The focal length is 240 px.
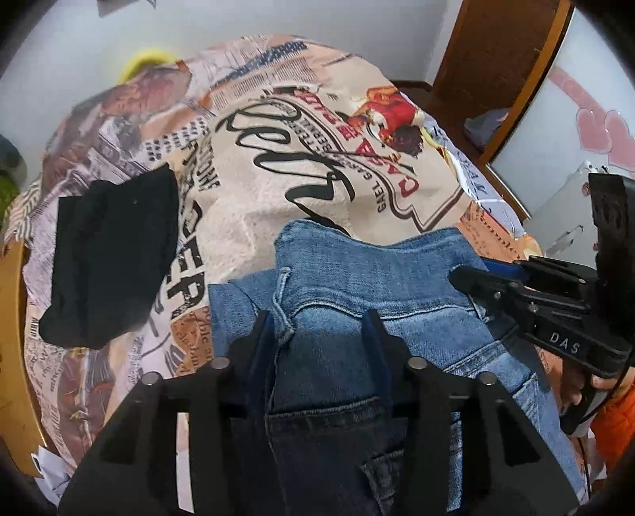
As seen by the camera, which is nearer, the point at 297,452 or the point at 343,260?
the point at 297,452

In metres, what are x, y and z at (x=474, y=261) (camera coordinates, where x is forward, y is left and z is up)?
(0.159, -0.119, -0.004)

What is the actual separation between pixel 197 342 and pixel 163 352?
1.86 inches

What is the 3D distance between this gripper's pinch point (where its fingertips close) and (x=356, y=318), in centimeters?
2.4

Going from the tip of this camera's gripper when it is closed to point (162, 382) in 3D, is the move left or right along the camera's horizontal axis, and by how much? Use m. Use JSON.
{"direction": "left", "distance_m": 0.055}

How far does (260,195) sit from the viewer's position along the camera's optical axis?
0.197 meters

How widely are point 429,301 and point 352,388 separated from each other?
0.076 metres

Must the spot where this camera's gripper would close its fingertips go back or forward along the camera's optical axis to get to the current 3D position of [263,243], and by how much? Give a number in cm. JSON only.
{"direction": "forward", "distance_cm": 5.3}

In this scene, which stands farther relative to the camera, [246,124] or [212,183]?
[246,124]

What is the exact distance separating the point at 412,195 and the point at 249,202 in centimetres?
19.1

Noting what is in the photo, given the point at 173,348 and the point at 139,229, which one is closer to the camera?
the point at 173,348

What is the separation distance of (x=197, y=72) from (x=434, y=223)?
52.3cm

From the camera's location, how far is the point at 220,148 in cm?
24.5

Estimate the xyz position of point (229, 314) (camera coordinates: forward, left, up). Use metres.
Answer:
(0.137, 0.053, -0.035)

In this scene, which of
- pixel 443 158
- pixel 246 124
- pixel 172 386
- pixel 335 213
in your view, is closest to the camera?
pixel 172 386

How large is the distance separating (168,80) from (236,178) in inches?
15.51

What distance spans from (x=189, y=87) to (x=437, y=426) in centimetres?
56.0

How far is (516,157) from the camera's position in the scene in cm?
89.6

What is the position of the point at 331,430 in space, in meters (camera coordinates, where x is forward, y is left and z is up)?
(0.082, -0.006, -0.072)

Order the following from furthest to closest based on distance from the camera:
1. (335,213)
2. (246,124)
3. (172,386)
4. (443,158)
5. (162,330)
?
(443,158) > (246,124) > (335,213) > (162,330) > (172,386)

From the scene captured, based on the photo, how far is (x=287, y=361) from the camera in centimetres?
10.4

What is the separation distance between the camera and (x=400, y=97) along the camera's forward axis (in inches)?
14.07

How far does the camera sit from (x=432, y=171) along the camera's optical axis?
335 millimetres

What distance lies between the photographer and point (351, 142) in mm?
275

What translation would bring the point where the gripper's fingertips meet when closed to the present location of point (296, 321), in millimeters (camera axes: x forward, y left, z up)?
(-18, 10, 4)

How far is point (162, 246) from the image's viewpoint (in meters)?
0.232

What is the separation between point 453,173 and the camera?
0.345m
